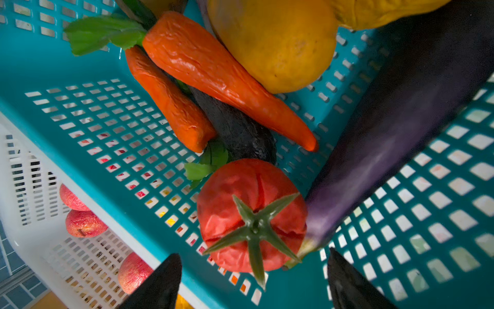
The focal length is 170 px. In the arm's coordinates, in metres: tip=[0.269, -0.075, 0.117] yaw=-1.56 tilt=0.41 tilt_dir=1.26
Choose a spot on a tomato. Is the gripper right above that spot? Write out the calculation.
Tomato: pixel (251, 214)
Where the gripper would land: (252, 252)
Offset right in the image ≈ -0.003 m
Offset up in the image ≈ 0.019 m
Image right, in the arm's axes = (cos(yaw), sin(yaw)) = (cos(-1.56), sin(-1.56)) = (0.011, -1.000)
Image up, in the arm's axes = (-sin(yaw), cos(yaw)) = (1.000, 0.011)
Move = offset right * image right + offset up * image up = -0.003 * (0.011, -1.000) + 0.019 * (1.000, 0.011) = (0.019, 0.003) m
Goal = tip + move = (0.269, -0.075) + (0.019, 0.003) = (0.288, -0.072) m
Distance to move = sqrt(0.019^2 + 0.003^2) = 0.019 m
Lined up (within 0.02 m)? 0.019 < 0.02, so yes
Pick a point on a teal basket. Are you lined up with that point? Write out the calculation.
Teal basket: pixel (80, 139)
Where the gripper would land: (252, 252)
Offset right in the image ≈ -0.155 m
Offset up in the image ≈ 0.048 m
Image right, in the arm's axes = (cos(yaw), sin(yaw)) = (cos(-1.56), sin(-1.56)) = (0.011, -1.000)
Image up, in the arm's axes = (-sin(yaw), cos(yaw)) = (1.000, 0.011)
Move = offset right * image right + offset up * image up = -0.155 * (0.011, -1.000) + 0.048 * (1.000, 0.011) = (0.046, 0.156) m
Goal = tip + move = (0.269, -0.075) + (0.046, 0.156) = (0.315, 0.081) m
Distance to move = sqrt(0.046^2 + 0.156^2) = 0.163 m
Lined up (within 0.02 m)? 0.163 >= 0.02, so no
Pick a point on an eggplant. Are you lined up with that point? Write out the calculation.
Eggplant: pixel (387, 139)
Where the gripper would land: (252, 252)
Offset right in the image ≈ 0.067 m
Offset up in the image ≈ 0.056 m
Image right, in the arm's axes = (cos(yaw), sin(yaw)) = (cos(-1.56), sin(-1.56)) = (0.011, -1.000)
Image up, in the arm's axes = (-sin(yaw), cos(yaw)) = (1.000, 0.011)
Move = offset right * image right + offset up * image up = 0.067 * (0.011, -1.000) + 0.056 * (1.000, 0.011) = (0.057, -0.066) m
Goal = tip + move = (0.269, -0.075) + (0.057, -0.066) = (0.326, -0.141) m
Distance to move = sqrt(0.057^2 + (-0.066)^2) = 0.087 m
Lined up (within 0.02 m)? 0.087 >= 0.02, so no
